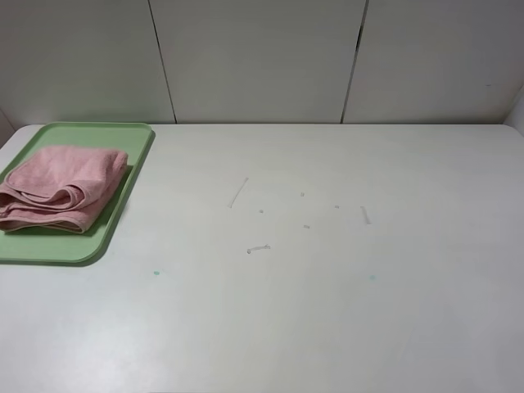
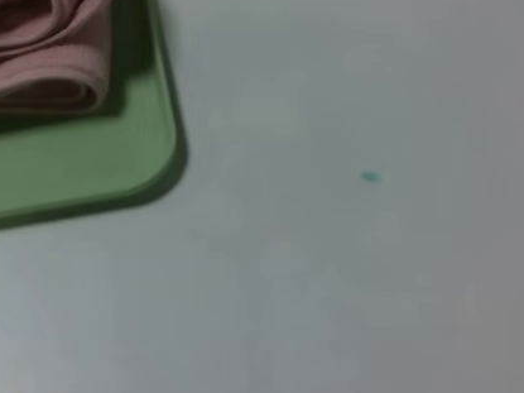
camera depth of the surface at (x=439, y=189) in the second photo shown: 391 mm
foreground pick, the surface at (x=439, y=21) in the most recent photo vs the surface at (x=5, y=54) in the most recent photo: The surface at (x=5, y=54) in the most recent photo
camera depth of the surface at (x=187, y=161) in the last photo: 392 mm
